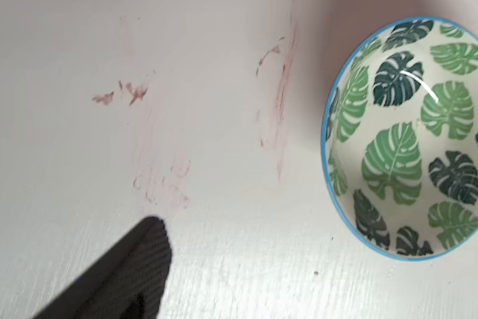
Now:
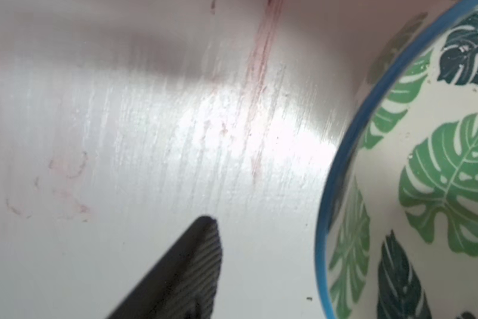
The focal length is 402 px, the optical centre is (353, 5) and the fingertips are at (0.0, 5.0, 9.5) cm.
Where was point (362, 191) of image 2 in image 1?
[342, 171]
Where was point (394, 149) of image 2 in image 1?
[356, 146]
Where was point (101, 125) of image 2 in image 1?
[199, 143]
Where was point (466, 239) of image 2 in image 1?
[404, 198]
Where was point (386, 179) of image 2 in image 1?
[354, 164]
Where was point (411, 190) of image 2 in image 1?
[369, 172]
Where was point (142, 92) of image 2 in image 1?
[220, 122]
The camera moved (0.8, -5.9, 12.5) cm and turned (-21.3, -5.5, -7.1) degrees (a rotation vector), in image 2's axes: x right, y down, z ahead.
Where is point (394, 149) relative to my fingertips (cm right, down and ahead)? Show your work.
In image 1: (356, 146)
Lens distortion: small
With the camera's turn undone = (356, 146) rotated by (21.3, 5.5, 7.1) degrees = (386, -7)
Disparity in y = -7 − 149 = -156 px
Pixels from centre = -7 − 5 = -12 px
Depth = (focal length × move down − pixels from centre × move ahead) ÷ disparity = (402 × (-5.9) − (-12) × 12.5) ÷ (-156) = (-2371.8 − (-150)) ÷ (-156) = -2221.8 ÷ (-156) = 14.2 cm
Right of the camera ≈ 1.5 cm
Down from the camera ≈ 4.8 cm
Offset = (right, down, depth) − fingertips = (1.5, 4.8, 14.2) − (0.0, 5.0, 9.5) = (1.5, -0.2, 4.7) cm
Is that point where the fingertips would close? no
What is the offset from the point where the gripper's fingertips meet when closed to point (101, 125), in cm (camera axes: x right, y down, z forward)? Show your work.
In image 1: (199, 143)
Lens distortion: small
With the camera's turn undone = (199, 143) rotated by (21.3, 5.5, 7.1) degrees = (242, -29)
Disparity in y = -29 − 125 = -154 px
Pixels from centre = -29 − 5 = -34 px
Depth = (focal length × move down − pixels from centre × move ahead) ÷ disparity = (402 × (-5.9) − (-34) × 12.5) ÷ (-154) = (-2371.8 − (-425)) ÷ (-154) = -1946.8 ÷ (-154) = 12.6 cm
Right of the camera ≈ -7.9 cm
Down from the camera ≈ 3.5 cm
Offset = (right, down, depth) − fingertips = (-7.9, 3.5, 12.6) − (0.0, 5.0, 9.5) = (-7.9, -1.5, 3.1) cm
Is that point where the fingertips would close? no
